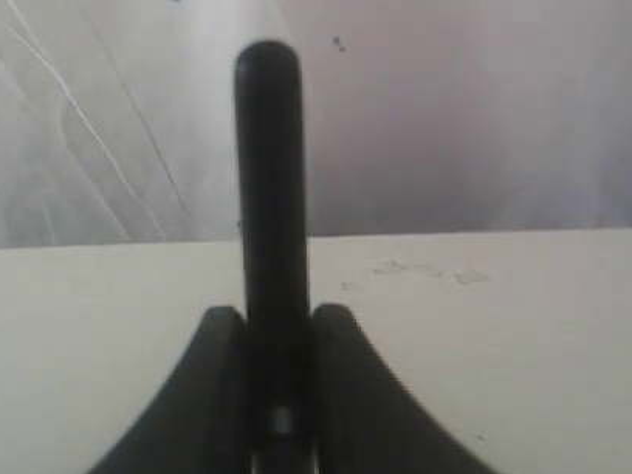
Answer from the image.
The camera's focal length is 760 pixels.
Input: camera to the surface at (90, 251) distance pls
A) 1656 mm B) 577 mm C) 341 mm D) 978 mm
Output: B) 577 mm
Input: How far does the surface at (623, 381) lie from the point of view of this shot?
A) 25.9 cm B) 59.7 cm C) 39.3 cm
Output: C) 39.3 cm
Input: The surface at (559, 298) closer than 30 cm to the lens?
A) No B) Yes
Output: A) No
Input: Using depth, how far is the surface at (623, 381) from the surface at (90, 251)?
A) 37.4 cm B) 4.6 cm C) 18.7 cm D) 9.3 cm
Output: A) 37.4 cm
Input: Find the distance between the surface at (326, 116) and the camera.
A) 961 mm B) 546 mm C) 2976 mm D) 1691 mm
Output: B) 546 mm
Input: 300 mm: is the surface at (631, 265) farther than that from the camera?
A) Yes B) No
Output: A) Yes
